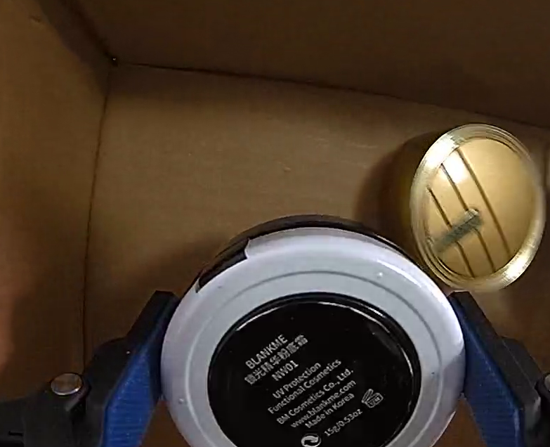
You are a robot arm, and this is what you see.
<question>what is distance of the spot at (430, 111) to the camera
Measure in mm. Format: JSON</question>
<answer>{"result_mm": 170}</answer>
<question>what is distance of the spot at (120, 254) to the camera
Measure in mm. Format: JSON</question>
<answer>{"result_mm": 161}</answer>
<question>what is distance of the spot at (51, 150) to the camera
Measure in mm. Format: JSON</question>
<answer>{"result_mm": 119}</answer>
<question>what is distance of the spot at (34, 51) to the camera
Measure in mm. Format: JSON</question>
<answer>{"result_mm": 97}</answer>
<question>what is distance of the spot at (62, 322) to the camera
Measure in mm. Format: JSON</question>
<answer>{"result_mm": 139}</answer>
